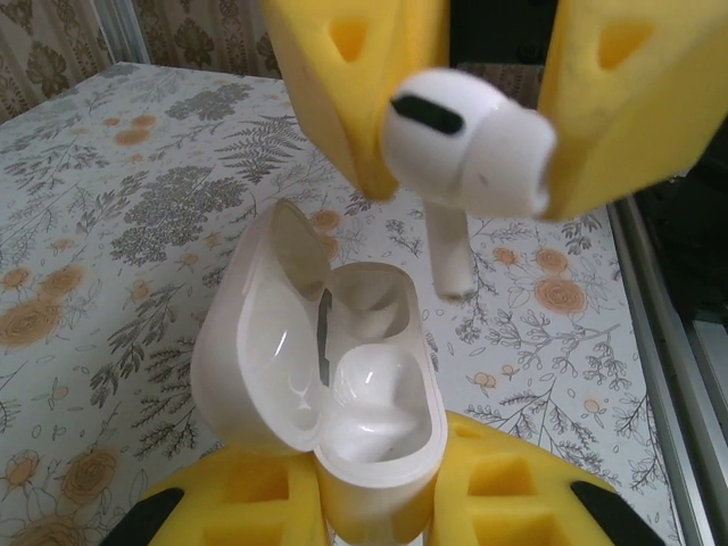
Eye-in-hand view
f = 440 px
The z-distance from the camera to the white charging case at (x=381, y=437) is 7.2 centimeters.
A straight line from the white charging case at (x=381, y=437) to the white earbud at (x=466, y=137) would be 4.8 centimeters long.
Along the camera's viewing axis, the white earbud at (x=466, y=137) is 4.9 centimeters out.
